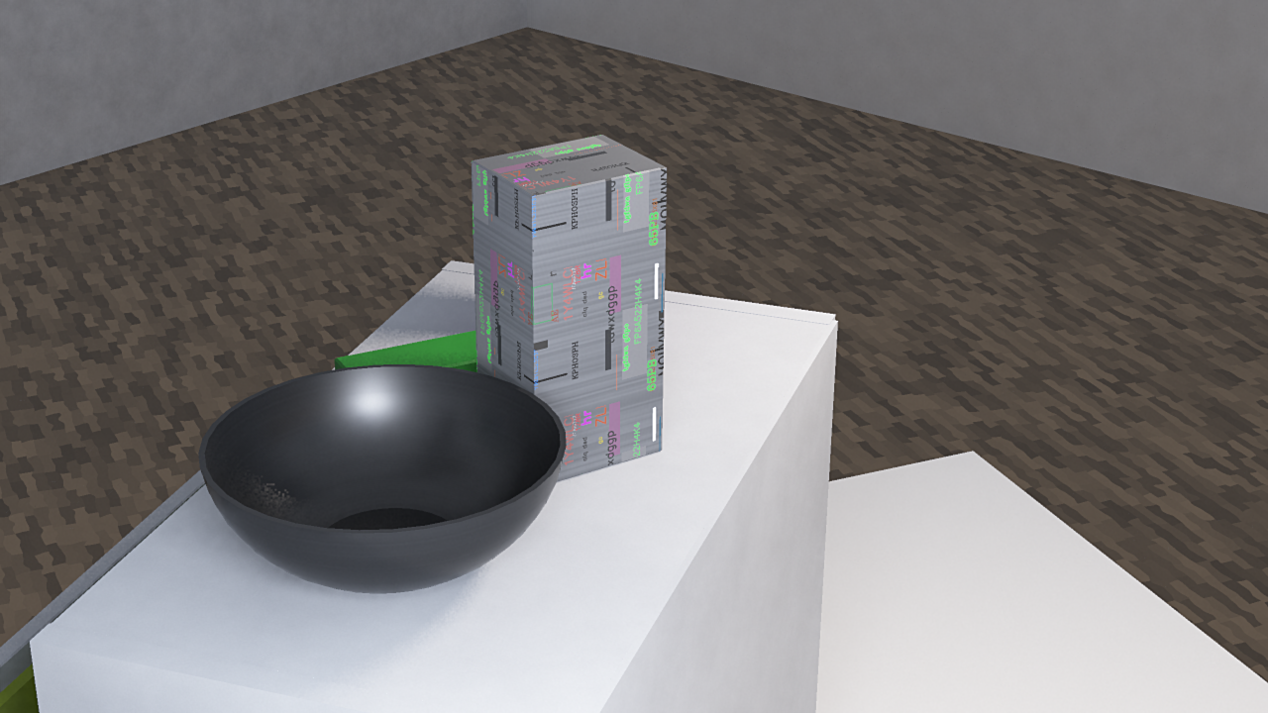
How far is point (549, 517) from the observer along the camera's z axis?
1.04 meters

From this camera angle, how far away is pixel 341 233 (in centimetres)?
435.6

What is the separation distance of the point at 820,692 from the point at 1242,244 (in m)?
2.96

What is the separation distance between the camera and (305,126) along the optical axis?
500.0 cm

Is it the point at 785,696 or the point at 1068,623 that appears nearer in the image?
the point at 785,696

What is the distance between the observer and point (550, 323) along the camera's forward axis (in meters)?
1.04

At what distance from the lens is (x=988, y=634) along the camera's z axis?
68.71 inches

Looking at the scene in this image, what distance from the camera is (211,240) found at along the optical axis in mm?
4314

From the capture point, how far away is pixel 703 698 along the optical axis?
1072 mm

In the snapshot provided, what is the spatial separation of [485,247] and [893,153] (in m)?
3.88

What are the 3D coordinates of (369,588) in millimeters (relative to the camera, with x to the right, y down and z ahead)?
(-123, 108, 943)

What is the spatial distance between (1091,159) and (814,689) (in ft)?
11.73

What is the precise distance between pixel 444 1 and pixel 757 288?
182.3 cm

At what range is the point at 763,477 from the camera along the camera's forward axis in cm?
113.2

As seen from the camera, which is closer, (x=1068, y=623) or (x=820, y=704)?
(x=820, y=704)

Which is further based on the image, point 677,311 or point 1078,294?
point 1078,294

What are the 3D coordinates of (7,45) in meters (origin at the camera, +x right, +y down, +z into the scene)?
(-1.393, -0.693, 4.515)
